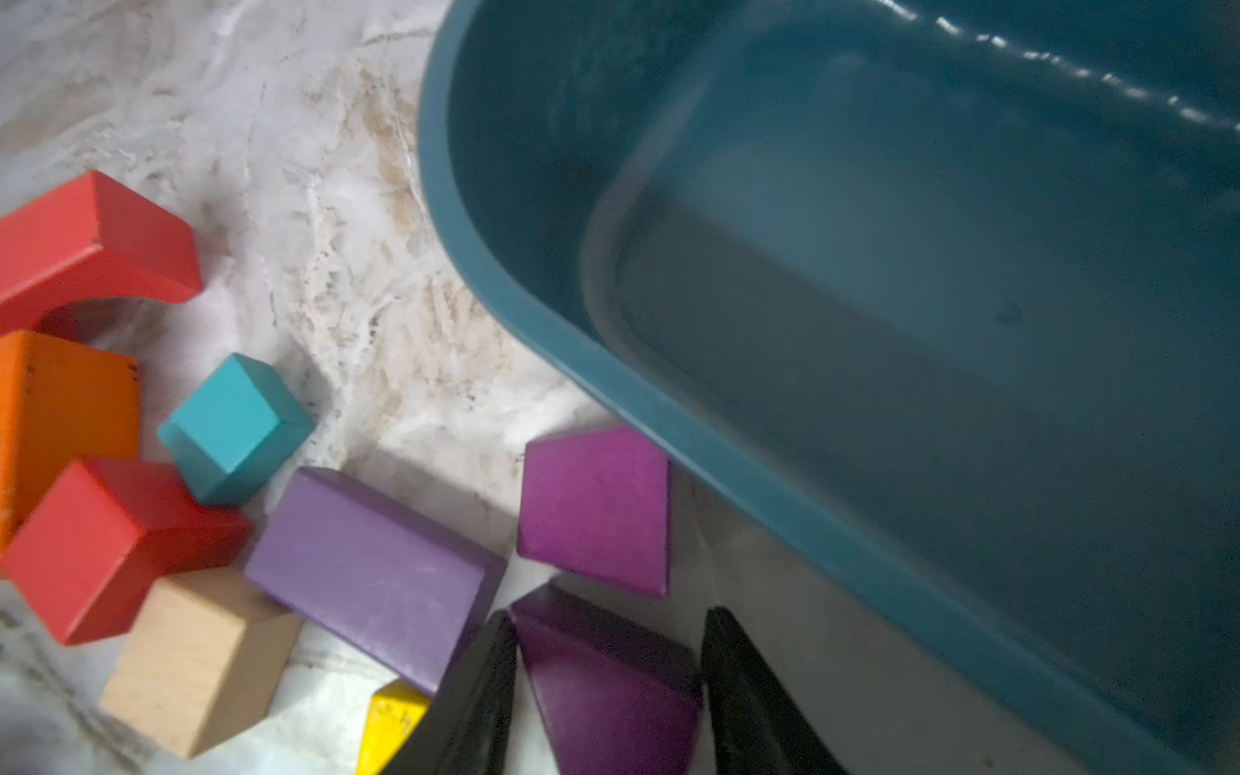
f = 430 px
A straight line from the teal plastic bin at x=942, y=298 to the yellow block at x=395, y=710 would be 165 millimeters long.
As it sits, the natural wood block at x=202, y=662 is 20 millimeters tall.
